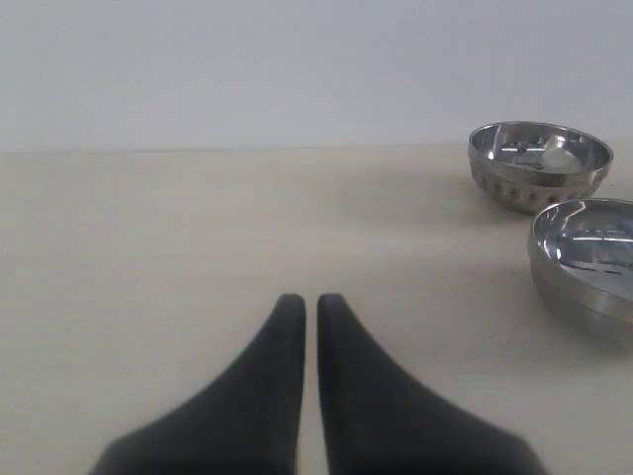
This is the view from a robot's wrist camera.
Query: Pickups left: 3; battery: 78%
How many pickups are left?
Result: 3 pickups
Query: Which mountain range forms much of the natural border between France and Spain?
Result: The Pyrenees form much of the border between France and Spain.
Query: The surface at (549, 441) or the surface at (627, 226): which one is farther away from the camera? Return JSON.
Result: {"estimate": "surface at (627, 226)"}
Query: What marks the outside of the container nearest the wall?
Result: A row of round dimples
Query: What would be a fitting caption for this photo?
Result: Two shiny metal bowls sit at the right of a pale table as a dark gripper reaches in.
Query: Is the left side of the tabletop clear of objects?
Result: Yes, it's clear
